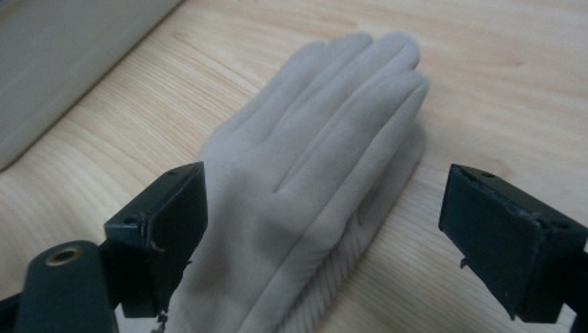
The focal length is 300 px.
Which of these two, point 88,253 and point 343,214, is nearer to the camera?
point 88,253

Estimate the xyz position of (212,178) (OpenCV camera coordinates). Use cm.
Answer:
(-3.5, 0.5, 13.1)

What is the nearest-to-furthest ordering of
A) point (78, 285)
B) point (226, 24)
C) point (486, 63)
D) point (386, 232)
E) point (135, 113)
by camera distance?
point (78, 285) < point (386, 232) < point (486, 63) < point (135, 113) < point (226, 24)

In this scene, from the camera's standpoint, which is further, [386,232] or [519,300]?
[386,232]

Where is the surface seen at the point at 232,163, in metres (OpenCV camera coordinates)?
(-0.026, -0.002, 0.128)

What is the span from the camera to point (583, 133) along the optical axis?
5.16 inches

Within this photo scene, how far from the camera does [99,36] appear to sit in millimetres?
226

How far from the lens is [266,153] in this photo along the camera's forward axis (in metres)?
0.127

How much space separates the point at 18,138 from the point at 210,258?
0.665 ft

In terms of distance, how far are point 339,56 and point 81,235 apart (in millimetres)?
179

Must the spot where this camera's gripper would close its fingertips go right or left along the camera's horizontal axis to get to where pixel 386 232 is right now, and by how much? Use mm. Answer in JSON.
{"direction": "right", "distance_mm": 32}

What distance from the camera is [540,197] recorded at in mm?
124

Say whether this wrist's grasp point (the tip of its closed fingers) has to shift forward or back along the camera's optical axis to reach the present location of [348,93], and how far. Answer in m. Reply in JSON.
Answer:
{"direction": "forward", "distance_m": 0.020}

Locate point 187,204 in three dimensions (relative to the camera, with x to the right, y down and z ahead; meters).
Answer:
(-0.030, 0.011, 0.085)

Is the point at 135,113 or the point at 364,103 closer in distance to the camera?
the point at 364,103

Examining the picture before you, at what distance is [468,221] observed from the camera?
83mm

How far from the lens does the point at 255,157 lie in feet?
0.415

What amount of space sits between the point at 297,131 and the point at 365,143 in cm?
3.1

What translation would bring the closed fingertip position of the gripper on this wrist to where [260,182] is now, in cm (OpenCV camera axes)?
(-2.2, -0.2, 0.5)

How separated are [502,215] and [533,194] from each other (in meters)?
0.075

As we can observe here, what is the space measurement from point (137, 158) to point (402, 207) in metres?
0.161

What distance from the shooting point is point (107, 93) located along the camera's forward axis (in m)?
0.234

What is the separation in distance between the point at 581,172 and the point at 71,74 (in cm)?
31.1

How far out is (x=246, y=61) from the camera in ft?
0.688

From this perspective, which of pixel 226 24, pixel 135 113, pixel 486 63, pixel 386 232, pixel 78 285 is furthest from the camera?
pixel 226 24

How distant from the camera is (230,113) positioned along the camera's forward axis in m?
0.191

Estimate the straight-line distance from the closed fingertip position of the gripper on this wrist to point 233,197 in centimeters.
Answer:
3.3
